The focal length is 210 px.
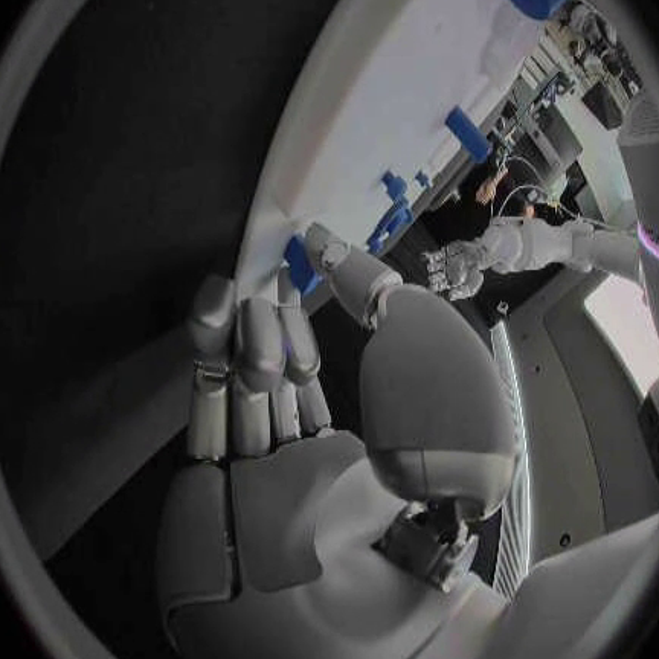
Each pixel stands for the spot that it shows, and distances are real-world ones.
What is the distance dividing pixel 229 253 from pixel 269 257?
0.090ft

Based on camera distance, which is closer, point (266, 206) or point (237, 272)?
point (266, 206)

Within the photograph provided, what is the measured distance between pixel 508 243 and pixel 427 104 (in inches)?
16.09

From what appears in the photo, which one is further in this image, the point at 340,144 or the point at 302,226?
the point at 302,226

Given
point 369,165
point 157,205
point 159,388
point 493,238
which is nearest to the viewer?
point 157,205

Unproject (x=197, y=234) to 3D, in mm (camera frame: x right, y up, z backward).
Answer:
(-52, 29, -67)

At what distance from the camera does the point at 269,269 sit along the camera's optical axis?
0.412ft

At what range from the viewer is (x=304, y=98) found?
0.155 feet

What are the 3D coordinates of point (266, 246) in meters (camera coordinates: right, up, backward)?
(-0.034, 0.035, -0.103)

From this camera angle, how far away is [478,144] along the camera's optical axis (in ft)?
0.314

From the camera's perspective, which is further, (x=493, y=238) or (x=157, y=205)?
(x=493, y=238)

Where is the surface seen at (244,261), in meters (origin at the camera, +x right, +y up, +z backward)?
(-0.044, 0.028, -0.098)

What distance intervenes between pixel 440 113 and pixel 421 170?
14.0 cm

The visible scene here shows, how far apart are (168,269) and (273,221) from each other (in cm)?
5.1

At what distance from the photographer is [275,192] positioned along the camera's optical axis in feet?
0.232

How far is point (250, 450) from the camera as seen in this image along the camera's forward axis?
0.268 feet

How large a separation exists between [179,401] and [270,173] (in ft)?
0.604

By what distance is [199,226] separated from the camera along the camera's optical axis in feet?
0.214

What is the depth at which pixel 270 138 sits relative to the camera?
0.196 ft

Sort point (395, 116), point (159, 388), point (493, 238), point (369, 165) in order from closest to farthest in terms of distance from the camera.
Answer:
point (395, 116) → point (369, 165) → point (159, 388) → point (493, 238)

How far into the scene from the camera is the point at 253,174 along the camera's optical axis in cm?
6.7

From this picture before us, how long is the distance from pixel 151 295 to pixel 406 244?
6.953 feet

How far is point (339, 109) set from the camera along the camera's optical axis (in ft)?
0.153
